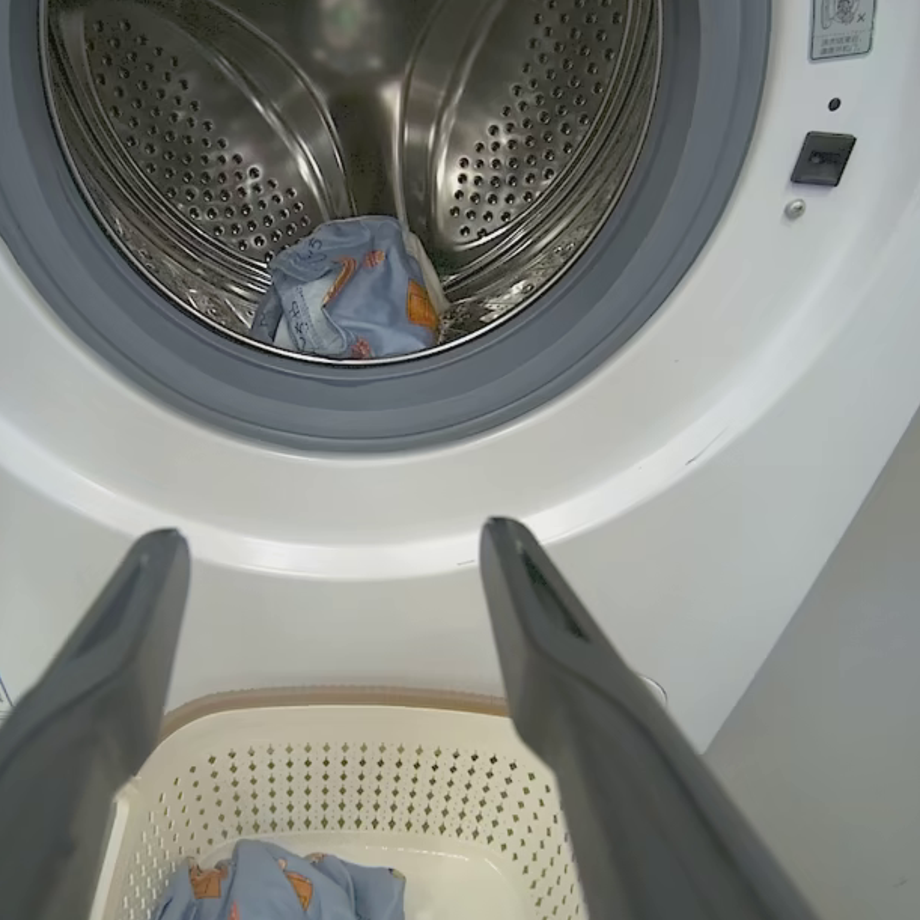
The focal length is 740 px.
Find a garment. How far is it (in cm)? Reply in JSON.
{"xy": [279, 913], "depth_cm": 41.5}
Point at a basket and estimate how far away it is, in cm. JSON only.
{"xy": [407, 788], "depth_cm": 48.4}
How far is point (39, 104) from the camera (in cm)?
31.2
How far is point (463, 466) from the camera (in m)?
0.398
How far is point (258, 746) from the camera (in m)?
0.454
